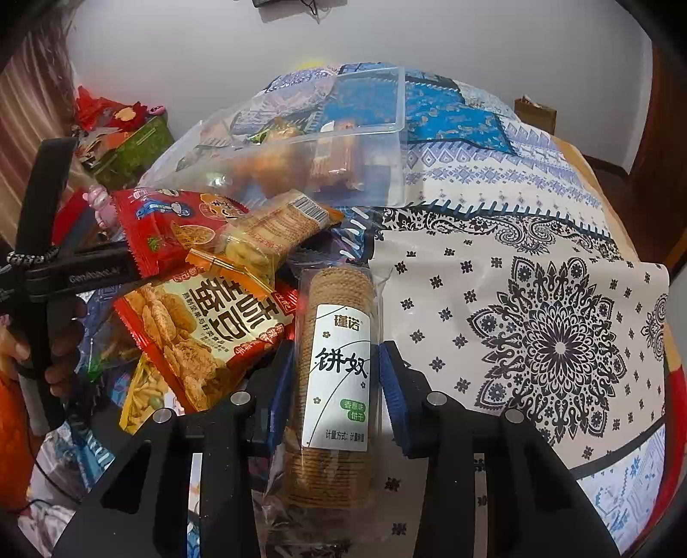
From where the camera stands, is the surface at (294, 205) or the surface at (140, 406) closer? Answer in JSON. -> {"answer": "surface at (140, 406)"}
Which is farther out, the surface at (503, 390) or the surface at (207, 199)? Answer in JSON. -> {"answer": "surface at (207, 199)"}
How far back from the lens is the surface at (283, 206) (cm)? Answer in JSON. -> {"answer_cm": 16.0}
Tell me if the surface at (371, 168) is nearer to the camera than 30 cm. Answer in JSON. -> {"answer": true}
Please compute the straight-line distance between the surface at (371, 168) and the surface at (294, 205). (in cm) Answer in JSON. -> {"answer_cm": 5.7}
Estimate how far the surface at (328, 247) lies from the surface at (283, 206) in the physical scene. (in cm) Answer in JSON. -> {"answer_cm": 4.1}
